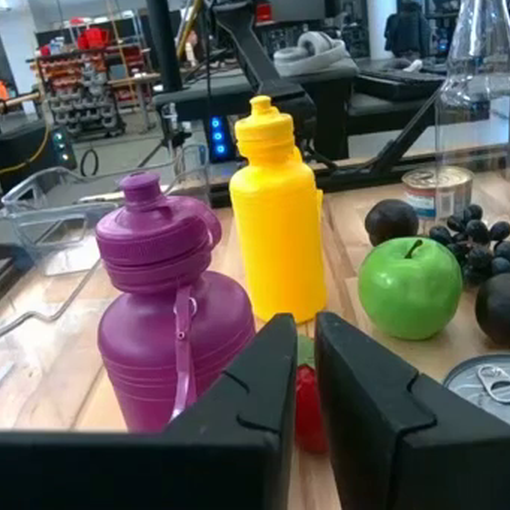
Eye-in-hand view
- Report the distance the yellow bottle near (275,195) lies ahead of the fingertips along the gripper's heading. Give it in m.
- Roughly 0.276 metres.
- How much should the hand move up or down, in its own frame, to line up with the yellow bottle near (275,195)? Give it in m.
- 0.038 metres down.
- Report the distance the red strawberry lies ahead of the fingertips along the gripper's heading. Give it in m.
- Roughly 0.138 metres.
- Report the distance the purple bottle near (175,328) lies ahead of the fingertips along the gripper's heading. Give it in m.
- Roughly 0.076 metres.
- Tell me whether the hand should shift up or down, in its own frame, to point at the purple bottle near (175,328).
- Down.
